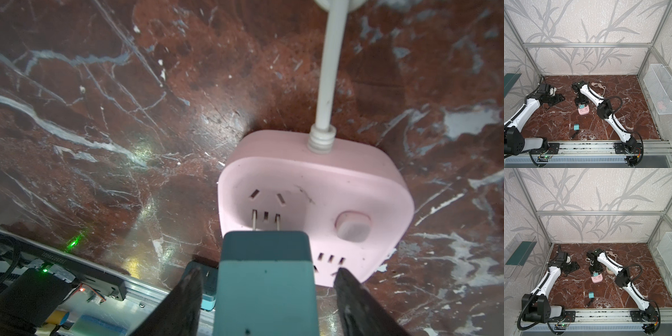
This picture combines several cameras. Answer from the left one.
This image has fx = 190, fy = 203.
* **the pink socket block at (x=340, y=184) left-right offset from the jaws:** Right: 0.035 metres
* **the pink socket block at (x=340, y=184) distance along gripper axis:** 0.012 metres
